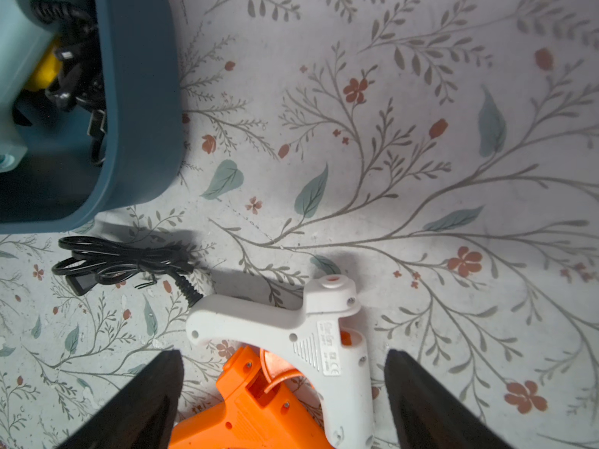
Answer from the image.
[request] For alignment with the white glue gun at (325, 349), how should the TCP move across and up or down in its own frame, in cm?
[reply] The gripper should go 2.3 cm right and 3.6 cm down.
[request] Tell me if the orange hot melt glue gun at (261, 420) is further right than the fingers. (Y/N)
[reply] N
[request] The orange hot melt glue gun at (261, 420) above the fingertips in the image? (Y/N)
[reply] N.
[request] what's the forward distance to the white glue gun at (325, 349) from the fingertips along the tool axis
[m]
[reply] 0.036 m.
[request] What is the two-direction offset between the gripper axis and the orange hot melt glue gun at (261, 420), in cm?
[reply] Move 1.4 cm left and 8.7 cm down.
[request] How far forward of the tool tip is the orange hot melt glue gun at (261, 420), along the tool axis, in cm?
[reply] About 2.8 cm, forward only.
